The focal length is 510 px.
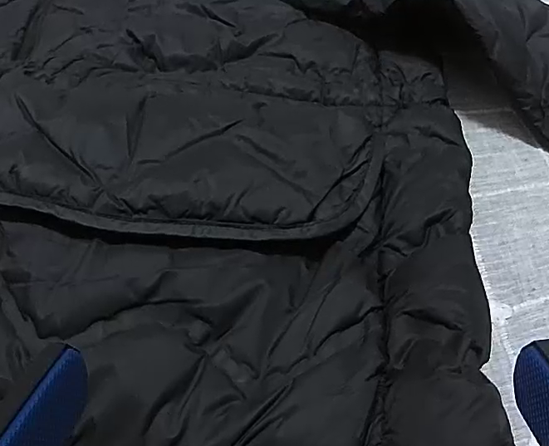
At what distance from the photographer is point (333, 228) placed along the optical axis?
209 mm

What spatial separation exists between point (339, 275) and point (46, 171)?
0.141 metres

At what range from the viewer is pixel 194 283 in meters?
0.202

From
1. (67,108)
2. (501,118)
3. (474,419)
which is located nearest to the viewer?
(474,419)

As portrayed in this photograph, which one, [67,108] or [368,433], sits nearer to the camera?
[368,433]

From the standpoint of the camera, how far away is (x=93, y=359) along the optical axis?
0.615 ft

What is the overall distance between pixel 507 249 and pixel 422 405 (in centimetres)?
12.2

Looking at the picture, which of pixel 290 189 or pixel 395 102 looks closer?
pixel 290 189

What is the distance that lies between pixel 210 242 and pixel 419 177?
10.3cm

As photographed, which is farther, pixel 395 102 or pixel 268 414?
pixel 395 102

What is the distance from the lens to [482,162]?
28.7 centimetres

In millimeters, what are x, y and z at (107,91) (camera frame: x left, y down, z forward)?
(88, -67, 253)

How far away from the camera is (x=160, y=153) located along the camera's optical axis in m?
0.230

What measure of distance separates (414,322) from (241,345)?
0.217 feet

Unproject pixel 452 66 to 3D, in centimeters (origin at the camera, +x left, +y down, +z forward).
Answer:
(-12.4, -10.9, 33.6)

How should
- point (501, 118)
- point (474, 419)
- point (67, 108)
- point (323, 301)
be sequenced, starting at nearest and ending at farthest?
point (474, 419), point (323, 301), point (67, 108), point (501, 118)

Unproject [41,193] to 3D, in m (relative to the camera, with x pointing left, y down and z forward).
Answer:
(0.108, -0.013, 0.221)

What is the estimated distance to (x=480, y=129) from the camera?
0.305 m

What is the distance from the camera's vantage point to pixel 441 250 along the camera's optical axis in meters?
0.210

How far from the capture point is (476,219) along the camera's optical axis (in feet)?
0.860

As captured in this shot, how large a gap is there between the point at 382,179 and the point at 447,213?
34 millimetres

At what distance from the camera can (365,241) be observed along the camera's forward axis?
21.2 centimetres

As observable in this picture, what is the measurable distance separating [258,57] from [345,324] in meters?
0.182
